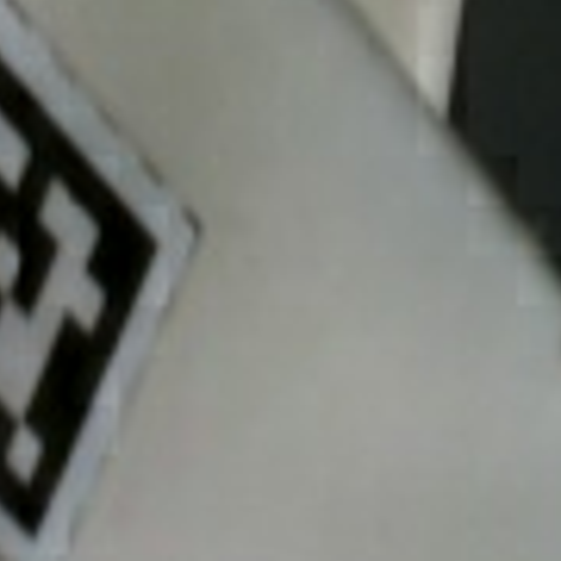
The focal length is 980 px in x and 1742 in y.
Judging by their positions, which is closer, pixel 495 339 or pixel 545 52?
pixel 495 339

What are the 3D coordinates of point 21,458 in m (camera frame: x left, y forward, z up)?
(0.024, 0.092, -0.010)

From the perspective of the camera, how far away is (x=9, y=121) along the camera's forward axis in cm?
8.4

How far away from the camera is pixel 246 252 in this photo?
9.4 centimetres

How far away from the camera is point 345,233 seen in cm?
9.6

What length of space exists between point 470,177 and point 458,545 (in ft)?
0.073

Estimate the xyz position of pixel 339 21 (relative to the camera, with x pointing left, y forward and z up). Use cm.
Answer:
(-0.5, 9.0, 1.3)

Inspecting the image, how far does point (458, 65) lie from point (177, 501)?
0.213m

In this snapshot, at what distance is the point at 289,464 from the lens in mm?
101

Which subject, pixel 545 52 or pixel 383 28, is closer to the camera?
pixel 383 28

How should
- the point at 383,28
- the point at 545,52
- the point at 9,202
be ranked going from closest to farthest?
the point at 9,202 < the point at 383,28 < the point at 545,52

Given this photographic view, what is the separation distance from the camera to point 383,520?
10.4 cm

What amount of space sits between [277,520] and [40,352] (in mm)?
27

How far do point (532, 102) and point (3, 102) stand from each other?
24.7 centimetres

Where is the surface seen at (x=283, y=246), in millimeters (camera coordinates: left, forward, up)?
(0, 95, 2)

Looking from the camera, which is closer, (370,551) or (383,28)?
(370,551)

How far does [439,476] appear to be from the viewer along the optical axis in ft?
0.340

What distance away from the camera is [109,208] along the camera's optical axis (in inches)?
3.48

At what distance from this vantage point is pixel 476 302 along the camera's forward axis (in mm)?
100

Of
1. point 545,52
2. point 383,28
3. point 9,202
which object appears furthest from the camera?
point 545,52

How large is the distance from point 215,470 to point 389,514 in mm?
18

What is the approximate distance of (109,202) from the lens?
0.088m
